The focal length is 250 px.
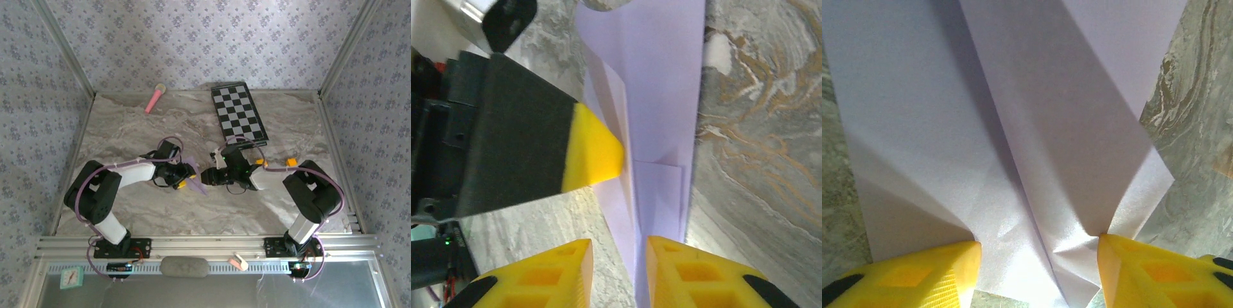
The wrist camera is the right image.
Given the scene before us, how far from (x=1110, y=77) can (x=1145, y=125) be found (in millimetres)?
39

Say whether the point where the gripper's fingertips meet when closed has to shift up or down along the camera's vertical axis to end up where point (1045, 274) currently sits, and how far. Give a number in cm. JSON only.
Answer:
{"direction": "down", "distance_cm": 2.7}

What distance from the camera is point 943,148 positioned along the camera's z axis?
0.066m

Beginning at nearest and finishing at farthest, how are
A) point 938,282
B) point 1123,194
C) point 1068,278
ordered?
point 938,282 → point 1123,194 → point 1068,278

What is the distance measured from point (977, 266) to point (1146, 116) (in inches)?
3.70

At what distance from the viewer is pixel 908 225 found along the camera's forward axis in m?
0.072

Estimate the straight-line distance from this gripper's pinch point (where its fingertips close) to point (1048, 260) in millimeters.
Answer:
36

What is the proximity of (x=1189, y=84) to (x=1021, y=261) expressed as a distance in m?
0.114

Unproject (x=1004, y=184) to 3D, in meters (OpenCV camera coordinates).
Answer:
(-0.009, 0.010, 0.084)

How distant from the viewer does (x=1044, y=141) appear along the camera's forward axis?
0.078 m

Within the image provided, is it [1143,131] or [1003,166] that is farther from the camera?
[1143,131]

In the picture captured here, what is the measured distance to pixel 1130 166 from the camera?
10.4 cm

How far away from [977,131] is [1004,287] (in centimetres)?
8.1

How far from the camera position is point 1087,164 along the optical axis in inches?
3.59

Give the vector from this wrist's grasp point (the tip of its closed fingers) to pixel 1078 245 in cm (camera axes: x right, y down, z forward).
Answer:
(2.0, 0.5, 1.7)

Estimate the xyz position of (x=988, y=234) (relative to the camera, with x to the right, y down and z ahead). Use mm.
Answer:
(-16, 29, 92)

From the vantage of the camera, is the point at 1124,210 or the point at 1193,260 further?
the point at 1124,210

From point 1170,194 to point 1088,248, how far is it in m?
0.094

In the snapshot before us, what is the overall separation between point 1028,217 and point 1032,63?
2.32 inches

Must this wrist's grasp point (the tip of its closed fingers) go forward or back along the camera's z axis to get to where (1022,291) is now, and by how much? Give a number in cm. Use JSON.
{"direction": "forward", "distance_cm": 3.3}

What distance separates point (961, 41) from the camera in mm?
56

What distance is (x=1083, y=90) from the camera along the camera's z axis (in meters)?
0.079

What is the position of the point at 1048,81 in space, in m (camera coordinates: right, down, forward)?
(0.005, -0.020, 0.071)

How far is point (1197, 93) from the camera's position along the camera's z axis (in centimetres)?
12.6

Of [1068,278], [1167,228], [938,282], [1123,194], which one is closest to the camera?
[938,282]

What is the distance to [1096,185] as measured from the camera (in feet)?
0.320
